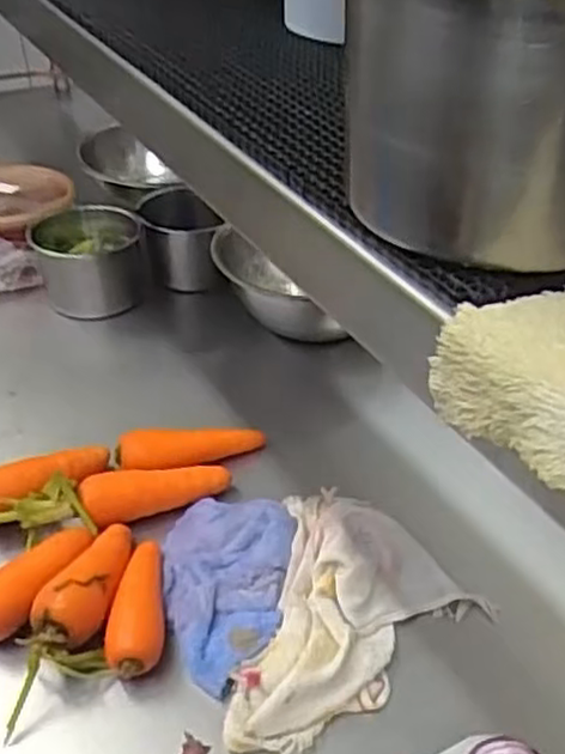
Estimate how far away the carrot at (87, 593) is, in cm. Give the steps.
Edges: (116, 524), (67, 647)
Physical size ≈ 9.9 cm
Apparent size = √((116 − 67)² + (647 − 524)²) = 132 px
Focal length ≈ 810 px
Depth = focal length × physical size ÷ apparent size = 810 × 9.9 ÷ 132 = 60.8 cm
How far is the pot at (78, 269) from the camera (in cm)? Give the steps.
Edges: (26, 240), (142, 240)
Physical size ≈ 13.4 cm
Apparent size = 142 − 26 = 116 px
Depth = focal length × physical size ÷ apparent size = 810 × 13.4 ÷ 116 = 93.6 cm
